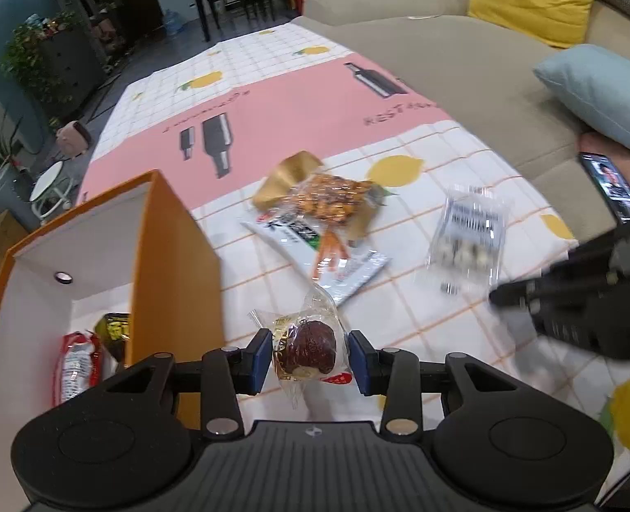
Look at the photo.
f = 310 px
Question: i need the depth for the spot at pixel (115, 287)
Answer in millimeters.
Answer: around 281 mm

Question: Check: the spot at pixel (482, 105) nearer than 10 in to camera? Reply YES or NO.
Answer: NO

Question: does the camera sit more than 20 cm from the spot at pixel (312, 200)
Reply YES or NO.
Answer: YES

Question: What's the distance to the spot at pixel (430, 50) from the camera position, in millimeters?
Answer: around 495 mm

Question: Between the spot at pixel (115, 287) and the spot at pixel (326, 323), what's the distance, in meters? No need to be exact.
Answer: around 0.26 m

